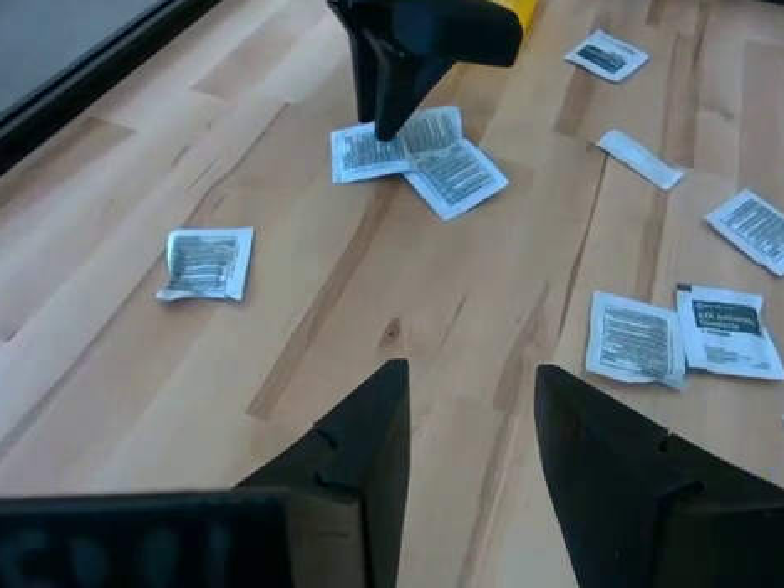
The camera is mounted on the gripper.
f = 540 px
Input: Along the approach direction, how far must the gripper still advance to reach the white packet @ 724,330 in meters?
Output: 0.17 metres
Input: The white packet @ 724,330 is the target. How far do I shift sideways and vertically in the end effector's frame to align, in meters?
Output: Right 0.15 metres / down 0.06 metres
